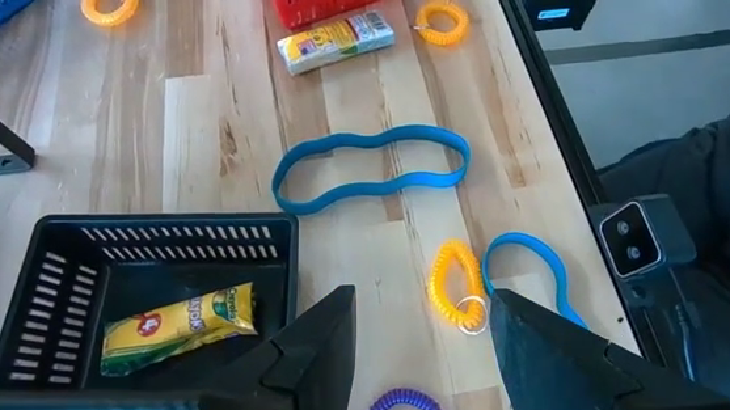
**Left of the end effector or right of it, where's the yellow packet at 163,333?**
Left.

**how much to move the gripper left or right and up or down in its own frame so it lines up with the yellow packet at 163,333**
14.3 centimetres left and 8.4 centimetres down.

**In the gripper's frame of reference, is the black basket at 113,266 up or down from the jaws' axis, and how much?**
6.2 centimetres down.

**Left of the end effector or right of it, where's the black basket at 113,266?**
Left.

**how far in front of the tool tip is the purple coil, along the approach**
11.9 centimetres.

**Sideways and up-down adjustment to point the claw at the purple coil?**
0.2 centimetres left and 12.8 centimetres down.

